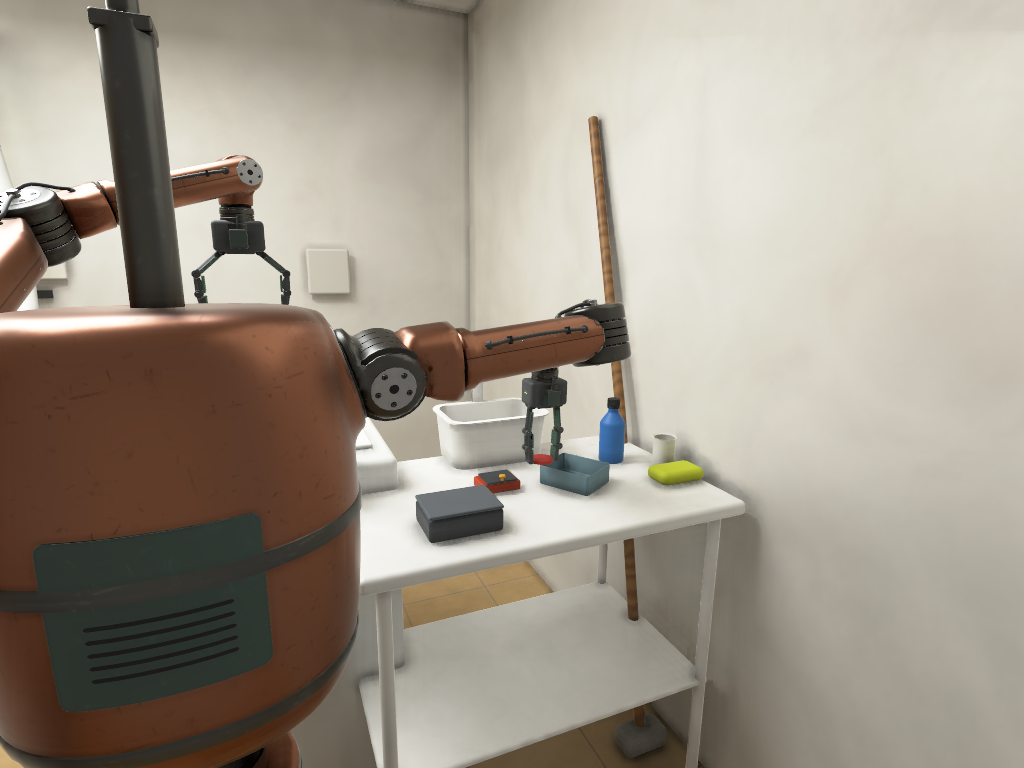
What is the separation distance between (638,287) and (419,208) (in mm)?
1630

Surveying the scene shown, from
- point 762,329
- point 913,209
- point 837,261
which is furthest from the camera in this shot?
point 762,329

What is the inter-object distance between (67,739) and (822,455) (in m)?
1.258

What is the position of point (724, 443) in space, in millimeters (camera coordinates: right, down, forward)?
(539, 151, 1441)

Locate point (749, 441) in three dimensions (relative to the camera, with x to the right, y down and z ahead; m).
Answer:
(0.570, 0.138, 1.364)

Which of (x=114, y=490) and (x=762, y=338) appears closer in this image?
(x=114, y=490)

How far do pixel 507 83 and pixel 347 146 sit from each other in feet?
2.769

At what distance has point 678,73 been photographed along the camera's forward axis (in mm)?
1491

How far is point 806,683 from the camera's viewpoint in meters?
1.265

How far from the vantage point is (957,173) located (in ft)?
3.002

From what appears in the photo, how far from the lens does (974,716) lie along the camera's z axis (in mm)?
954

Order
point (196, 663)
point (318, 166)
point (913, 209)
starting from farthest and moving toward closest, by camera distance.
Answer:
1. point (318, 166)
2. point (913, 209)
3. point (196, 663)

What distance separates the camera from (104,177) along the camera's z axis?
2.417 m

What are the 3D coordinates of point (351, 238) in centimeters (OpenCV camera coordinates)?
(-80.7, -73.2, 285.6)

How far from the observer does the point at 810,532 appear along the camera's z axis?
1225 mm

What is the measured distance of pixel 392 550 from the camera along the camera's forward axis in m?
1.105

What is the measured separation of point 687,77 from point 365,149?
5.954 ft

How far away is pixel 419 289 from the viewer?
3.044 meters

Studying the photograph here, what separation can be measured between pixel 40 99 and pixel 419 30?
1636mm

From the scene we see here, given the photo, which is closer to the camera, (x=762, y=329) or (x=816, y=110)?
(x=816, y=110)

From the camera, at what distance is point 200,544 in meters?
0.520

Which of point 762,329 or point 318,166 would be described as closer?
point 762,329

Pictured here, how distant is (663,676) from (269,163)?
8.612 feet
